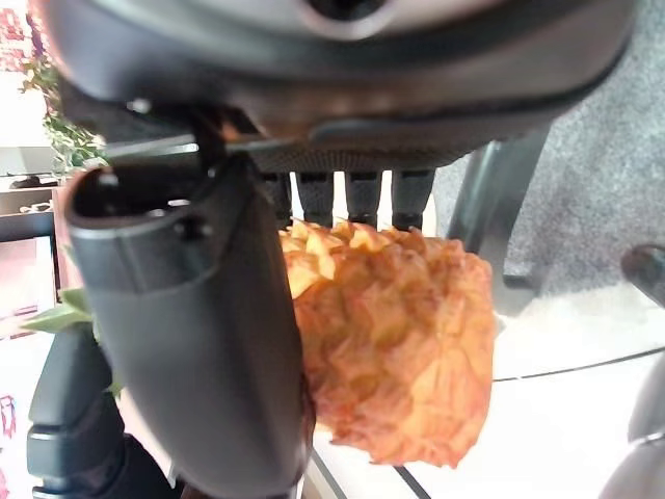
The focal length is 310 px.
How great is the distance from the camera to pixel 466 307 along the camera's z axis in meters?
0.10

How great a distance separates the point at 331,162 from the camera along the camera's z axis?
0.268ft

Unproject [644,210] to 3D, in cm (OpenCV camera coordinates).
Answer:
(46.4, -7.1, 44.5)

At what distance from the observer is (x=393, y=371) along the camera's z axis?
0.09 metres

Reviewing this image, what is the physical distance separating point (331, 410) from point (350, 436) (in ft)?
0.04

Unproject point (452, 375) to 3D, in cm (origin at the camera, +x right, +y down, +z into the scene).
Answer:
(3.6, 3.4, 9.0)

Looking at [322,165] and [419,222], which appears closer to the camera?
[322,165]

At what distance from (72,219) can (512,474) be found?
850 millimetres

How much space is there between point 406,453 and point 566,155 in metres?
0.60

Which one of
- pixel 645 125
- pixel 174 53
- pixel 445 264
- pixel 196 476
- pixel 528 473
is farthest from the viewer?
pixel 528 473

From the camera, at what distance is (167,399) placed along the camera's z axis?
0.173 ft

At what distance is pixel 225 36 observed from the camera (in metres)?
0.04

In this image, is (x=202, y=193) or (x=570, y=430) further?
(x=570, y=430)

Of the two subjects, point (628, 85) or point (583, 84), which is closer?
point (583, 84)

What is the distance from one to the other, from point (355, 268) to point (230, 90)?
65 millimetres

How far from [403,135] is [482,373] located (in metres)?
0.08

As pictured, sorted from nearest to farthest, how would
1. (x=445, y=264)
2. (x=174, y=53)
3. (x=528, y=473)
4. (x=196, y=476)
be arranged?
(x=174, y=53) → (x=196, y=476) → (x=445, y=264) → (x=528, y=473)

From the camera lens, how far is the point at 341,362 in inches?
3.31

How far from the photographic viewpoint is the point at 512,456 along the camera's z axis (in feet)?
2.06

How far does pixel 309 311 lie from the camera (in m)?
0.09

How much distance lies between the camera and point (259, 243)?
54mm

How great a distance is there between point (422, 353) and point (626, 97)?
0.60 metres

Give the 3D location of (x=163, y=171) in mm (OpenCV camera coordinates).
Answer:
(-25, -14, 48)
